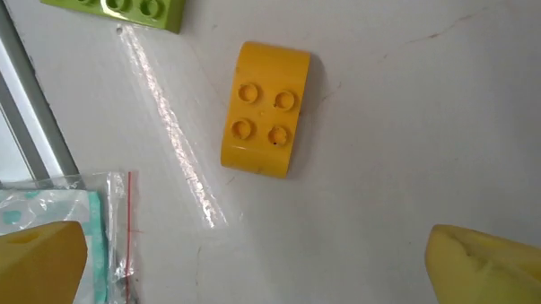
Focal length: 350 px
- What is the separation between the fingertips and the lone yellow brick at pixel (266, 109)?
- Approx. 7.3 centimeters
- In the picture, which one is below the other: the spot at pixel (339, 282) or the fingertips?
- The spot at pixel (339, 282)
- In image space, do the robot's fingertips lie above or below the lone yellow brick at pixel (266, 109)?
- Below
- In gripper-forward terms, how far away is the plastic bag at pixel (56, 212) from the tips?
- Approx. 7.5 centimeters
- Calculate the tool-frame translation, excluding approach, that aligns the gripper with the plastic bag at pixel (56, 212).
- 10.8 centimeters left and 6.1 centimeters down
